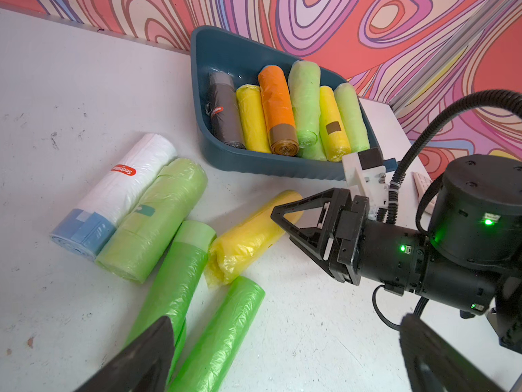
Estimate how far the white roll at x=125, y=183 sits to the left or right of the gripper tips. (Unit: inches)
6.7 inches to the left
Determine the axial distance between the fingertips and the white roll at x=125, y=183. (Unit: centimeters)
Approx. 16.5 centimeters
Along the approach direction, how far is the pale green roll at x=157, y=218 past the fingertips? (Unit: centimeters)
Approx. 14.2 centimeters
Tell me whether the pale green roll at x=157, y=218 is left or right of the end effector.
Left
